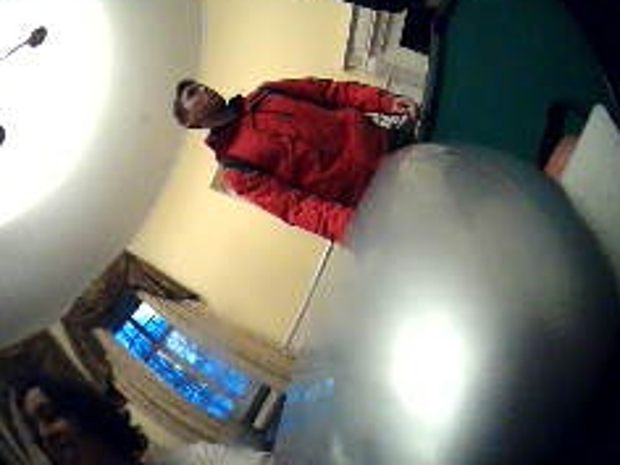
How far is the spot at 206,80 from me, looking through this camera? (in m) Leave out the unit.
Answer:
2.5
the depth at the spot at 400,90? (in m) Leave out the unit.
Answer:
2.1
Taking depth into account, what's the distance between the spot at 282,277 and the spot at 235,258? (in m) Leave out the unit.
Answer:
0.6
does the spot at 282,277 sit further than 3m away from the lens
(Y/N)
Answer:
N.
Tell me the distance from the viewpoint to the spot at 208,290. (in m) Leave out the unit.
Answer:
2.2
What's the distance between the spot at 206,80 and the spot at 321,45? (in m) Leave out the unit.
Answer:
1.9
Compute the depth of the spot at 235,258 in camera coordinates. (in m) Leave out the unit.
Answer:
2.3
